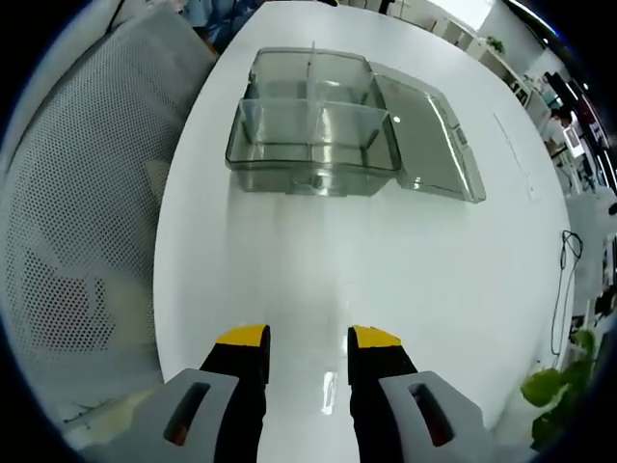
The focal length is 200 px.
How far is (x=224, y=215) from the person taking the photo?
0.495ft

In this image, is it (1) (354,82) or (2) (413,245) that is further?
(1) (354,82)

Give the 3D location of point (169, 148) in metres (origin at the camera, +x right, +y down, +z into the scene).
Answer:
(-0.151, -0.095, 0.168)

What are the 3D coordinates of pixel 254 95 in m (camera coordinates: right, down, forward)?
(-0.048, -0.122, 0.143)

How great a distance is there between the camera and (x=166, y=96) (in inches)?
6.19

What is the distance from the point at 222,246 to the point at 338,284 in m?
0.093

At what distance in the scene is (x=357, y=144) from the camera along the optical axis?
17.0 cm

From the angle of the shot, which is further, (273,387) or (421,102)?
(421,102)

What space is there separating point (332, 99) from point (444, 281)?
0.217 meters

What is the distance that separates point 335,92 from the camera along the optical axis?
190 millimetres

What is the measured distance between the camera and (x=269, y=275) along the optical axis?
145 millimetres

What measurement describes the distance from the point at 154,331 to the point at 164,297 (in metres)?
0.037

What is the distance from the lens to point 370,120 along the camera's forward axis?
0.444 feet

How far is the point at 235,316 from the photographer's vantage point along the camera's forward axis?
0.444 feet

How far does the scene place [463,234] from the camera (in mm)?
168

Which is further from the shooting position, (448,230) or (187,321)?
(448,230)

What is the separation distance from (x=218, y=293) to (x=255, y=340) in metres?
0.063

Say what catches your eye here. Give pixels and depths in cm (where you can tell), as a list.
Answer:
- grey mesh seat (87, 193)
- box (313, 135): 16.0 cm
